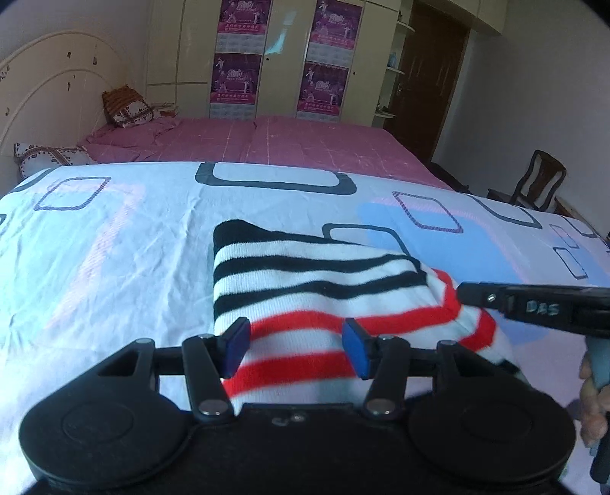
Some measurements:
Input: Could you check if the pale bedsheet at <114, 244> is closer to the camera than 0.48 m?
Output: yes
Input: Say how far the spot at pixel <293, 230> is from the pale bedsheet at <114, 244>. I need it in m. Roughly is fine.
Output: approximately 0.20 m
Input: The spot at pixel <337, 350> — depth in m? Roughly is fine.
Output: approximately 0.15 m
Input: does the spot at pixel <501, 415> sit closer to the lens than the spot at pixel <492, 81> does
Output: yes
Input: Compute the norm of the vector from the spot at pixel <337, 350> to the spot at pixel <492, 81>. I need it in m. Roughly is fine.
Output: approximately 3.38 m
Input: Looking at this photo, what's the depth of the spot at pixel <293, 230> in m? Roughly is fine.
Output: approximately 0.32 m
